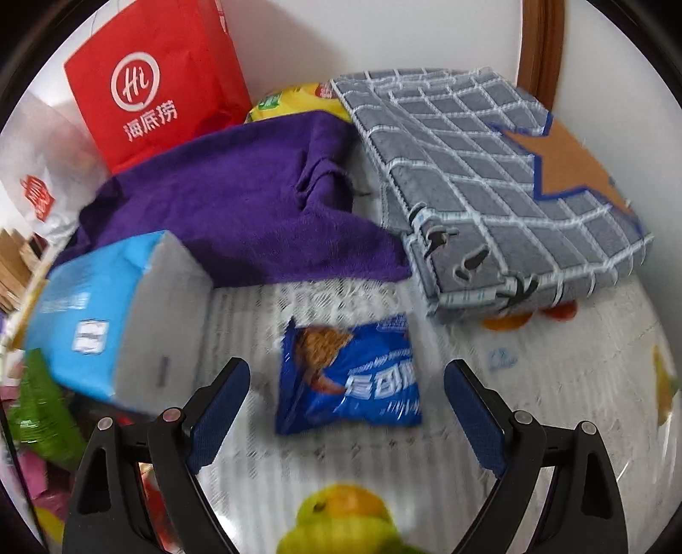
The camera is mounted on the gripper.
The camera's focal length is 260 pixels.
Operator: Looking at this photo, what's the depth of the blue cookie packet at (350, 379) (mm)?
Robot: 100 mm from the camera.
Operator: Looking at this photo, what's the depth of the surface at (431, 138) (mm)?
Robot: 185 mm from the camera.
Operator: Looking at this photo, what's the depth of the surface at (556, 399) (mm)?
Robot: 94 mm from the camera.
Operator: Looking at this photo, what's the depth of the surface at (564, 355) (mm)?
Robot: 105 mm from the camera.
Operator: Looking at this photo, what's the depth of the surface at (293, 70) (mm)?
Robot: 279 mm from the camera.
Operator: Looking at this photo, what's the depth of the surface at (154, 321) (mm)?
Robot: 92 mm from the camera.
